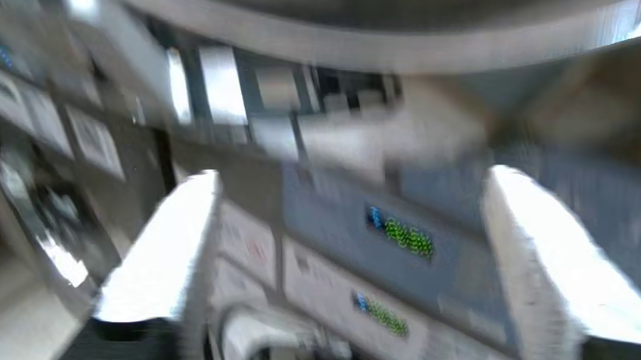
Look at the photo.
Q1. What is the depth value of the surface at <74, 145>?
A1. approx. 31.5 in

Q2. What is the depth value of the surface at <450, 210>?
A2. approx. 15.7 in

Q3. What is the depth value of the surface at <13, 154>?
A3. approx. 40.7 in

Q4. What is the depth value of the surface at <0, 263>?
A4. approx. 63.5 in

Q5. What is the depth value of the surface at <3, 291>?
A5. approx. 60.8 in

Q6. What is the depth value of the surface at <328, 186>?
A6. approx. 18.4 in

